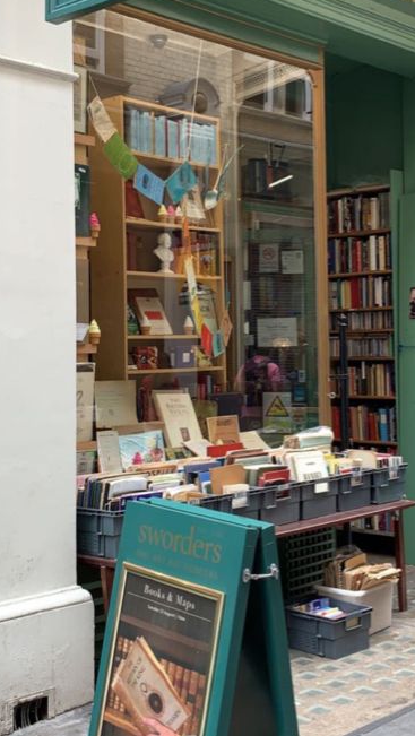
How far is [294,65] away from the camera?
702 centimetres

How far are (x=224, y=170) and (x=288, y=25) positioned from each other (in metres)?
1.09

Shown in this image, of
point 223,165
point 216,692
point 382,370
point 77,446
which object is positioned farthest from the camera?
point 382,370

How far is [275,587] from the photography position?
329cm

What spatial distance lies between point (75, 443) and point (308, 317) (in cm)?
251

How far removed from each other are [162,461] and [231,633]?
9.74ft

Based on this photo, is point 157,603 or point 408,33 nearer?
point 157,603

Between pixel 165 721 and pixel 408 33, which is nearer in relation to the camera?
pixel 165 721

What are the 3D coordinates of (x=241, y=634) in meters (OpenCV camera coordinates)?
(0.11, 0.82, 3.18)

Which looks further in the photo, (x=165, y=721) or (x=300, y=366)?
(x=300, y=366)

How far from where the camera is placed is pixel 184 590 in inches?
131

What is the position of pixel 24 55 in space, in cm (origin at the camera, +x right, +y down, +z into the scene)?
(-87, -149, 486)

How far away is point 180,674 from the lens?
10.7ft

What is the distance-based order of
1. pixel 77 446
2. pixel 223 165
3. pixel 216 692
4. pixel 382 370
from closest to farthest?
pixel 216 692, pixel 77 446, pixel 223 165, pixel 382 370

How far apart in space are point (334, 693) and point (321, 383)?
250 centimetres

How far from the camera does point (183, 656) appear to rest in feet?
10.7

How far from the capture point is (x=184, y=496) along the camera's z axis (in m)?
5.47

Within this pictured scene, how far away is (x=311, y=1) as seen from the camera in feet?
21.6

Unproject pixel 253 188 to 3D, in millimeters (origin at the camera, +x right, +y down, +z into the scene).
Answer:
(315, -1223, 6907)

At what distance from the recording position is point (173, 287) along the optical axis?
6.41 meters

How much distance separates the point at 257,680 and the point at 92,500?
209 centimetres

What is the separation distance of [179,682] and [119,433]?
2808 mm

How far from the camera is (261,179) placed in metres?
6.96
